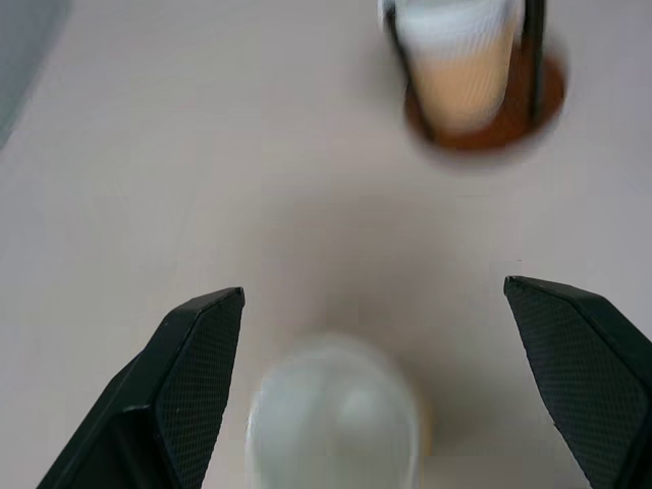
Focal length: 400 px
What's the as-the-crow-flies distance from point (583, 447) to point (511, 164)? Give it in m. 0.212 metres.
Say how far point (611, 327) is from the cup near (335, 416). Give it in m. 0.171 metres.
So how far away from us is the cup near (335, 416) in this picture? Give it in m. 0.216 metres.
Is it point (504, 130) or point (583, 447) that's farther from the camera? Point (504, 130).
